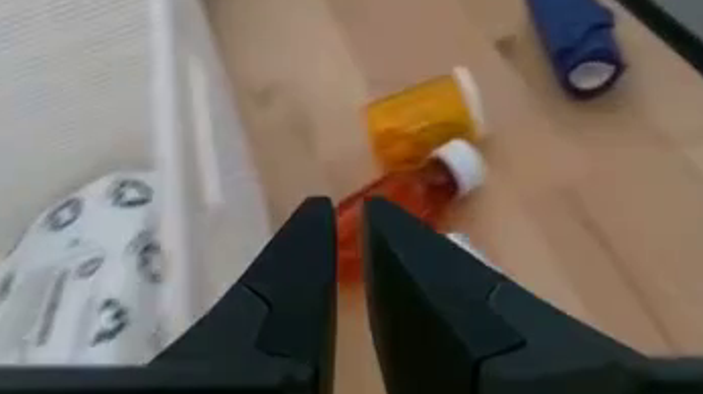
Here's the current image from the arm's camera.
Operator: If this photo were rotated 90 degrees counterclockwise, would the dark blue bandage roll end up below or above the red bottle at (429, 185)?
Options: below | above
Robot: above
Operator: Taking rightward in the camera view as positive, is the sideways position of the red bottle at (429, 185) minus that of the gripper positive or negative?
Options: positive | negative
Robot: positive
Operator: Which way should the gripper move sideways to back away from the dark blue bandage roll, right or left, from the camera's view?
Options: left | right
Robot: left
